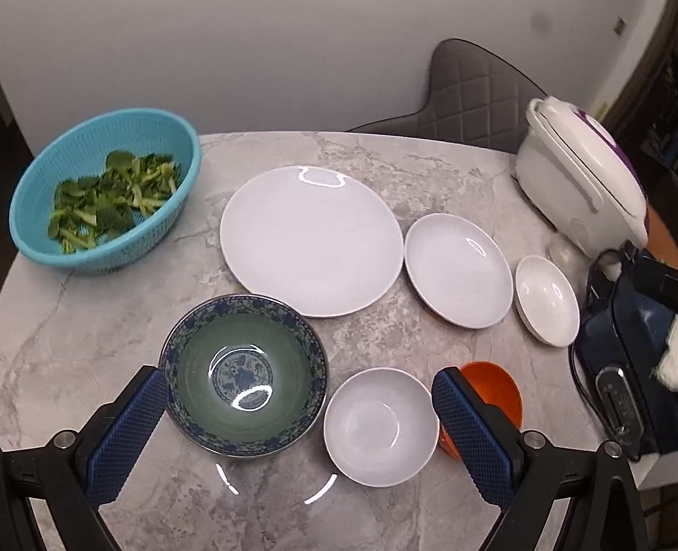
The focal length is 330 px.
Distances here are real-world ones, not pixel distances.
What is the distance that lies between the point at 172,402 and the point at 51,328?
196mm

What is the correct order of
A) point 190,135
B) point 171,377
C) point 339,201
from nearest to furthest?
1. point 171,377
2. point 190,135
3. point 339,201

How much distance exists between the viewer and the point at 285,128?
0.924 m

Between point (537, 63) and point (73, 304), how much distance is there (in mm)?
1415

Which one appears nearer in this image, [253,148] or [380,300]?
[380,300]

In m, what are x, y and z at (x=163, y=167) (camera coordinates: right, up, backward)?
(-0.224, 0.142, -0.365)

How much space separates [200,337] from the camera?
288 millimetres

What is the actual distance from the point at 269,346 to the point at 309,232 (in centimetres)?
16.2

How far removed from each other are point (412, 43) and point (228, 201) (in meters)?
0.759

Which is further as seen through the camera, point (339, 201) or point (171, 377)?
point (339, 201)

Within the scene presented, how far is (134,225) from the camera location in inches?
13.59

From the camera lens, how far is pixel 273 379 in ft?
0.976

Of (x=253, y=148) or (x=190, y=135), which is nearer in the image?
(x=190, y=135)

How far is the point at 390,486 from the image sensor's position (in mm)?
277

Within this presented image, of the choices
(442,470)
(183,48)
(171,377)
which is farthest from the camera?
(183,48)

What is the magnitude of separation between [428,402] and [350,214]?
0.840ft

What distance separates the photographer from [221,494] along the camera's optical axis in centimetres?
24.0

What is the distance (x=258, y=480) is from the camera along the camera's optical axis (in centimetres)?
25.5

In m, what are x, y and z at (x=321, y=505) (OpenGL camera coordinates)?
(-0.010, -0.216, -0.255)

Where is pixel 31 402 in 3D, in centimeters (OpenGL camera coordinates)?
(-33.0, -14.1, -21.9)

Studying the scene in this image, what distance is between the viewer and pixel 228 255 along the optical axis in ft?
1.197

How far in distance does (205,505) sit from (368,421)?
0.181 meters

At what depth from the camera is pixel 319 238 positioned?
40.6cm
